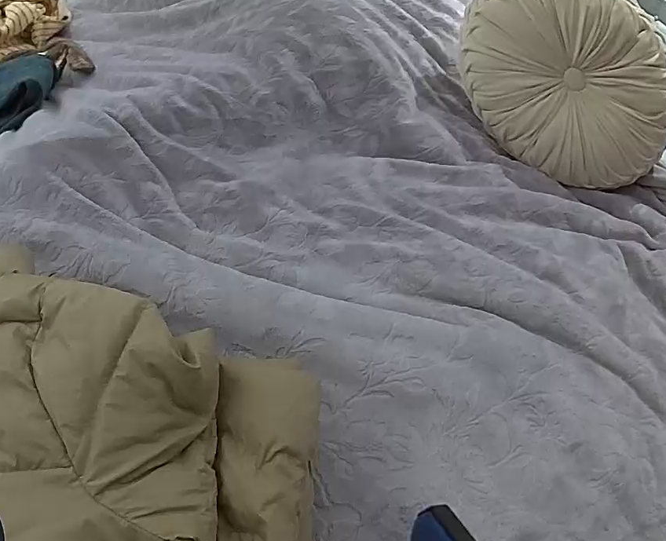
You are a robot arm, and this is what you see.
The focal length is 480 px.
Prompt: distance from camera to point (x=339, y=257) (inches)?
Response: 22 in

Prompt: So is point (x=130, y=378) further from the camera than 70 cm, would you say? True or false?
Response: false

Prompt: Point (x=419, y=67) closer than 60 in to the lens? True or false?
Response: true

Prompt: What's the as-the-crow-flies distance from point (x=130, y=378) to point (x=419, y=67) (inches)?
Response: 29 in

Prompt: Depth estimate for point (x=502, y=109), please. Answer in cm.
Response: 73 cm

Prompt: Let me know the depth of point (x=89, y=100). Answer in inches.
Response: 27 in

